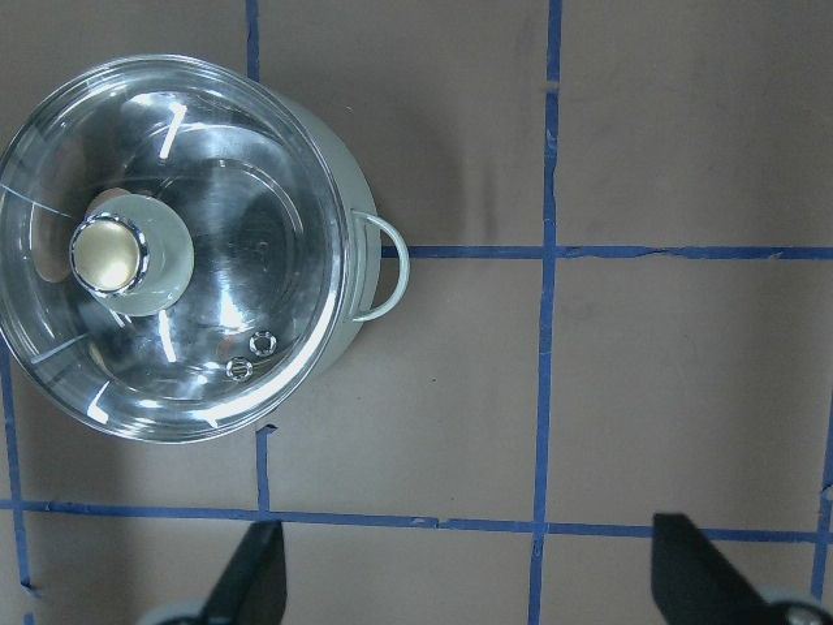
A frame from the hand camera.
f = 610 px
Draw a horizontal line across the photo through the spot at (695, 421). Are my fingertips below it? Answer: Yes
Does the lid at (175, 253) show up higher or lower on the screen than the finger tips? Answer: Higher
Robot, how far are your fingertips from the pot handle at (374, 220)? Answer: 25.7 cm
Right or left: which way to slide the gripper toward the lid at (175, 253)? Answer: Left
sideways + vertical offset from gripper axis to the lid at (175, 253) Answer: Left 15.1 cm; up 7.1 cm
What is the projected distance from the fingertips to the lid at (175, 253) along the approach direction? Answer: 19.3 cm
